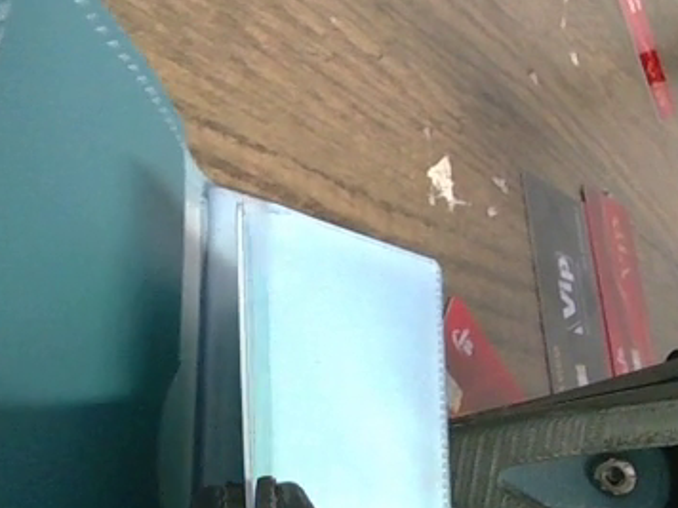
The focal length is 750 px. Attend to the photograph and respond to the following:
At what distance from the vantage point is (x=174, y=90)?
5.80 inches

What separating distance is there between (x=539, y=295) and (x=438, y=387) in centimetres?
11.3

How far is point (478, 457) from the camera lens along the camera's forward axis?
0.171 metres

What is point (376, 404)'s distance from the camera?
0.502 ft

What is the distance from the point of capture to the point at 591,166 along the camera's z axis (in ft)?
1.155

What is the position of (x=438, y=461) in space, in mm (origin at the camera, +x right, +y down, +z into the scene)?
(21, 45, 164)

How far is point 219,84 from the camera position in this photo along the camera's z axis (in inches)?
6.27

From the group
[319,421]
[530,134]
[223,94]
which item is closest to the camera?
[319,421]

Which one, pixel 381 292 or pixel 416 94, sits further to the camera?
pixel 416 94

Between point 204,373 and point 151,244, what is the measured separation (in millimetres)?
25

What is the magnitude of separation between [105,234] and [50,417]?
0.086 ft

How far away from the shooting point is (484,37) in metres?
0.286

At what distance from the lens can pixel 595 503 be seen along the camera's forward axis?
0.182m

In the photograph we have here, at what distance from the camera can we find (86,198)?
90 mm

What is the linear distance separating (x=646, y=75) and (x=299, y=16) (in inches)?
13.99

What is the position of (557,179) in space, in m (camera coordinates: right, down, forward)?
(0.087, -0.030, 0.314)

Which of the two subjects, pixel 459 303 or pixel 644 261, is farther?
pixel 644 261

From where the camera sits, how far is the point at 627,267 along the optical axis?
1.180ft

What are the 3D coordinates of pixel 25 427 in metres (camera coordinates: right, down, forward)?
(-0.033, 0.018, 0.074)

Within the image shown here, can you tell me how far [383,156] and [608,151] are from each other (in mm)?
209

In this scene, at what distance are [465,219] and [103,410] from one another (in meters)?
0.165

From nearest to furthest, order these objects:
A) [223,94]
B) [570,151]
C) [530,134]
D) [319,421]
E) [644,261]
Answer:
[319,421] → [223,94] → [530,134] → [570,151] → [644,261]
